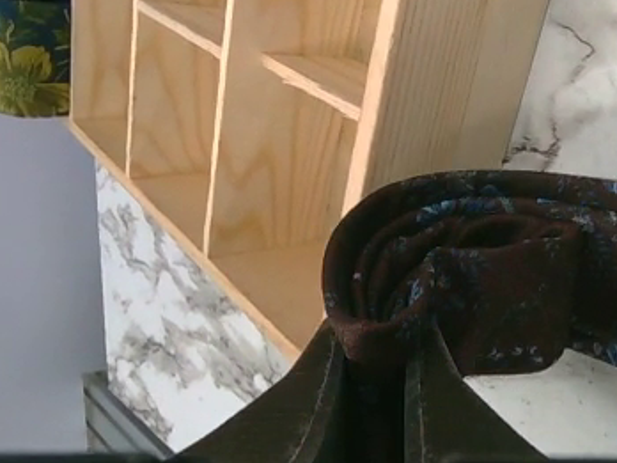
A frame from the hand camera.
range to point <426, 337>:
12.8 cm
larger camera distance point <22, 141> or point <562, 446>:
Point <22, 141>
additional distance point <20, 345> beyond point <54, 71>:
21.1 cm
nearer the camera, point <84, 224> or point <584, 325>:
Point <584, 325>
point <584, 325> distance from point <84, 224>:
46.8 cm
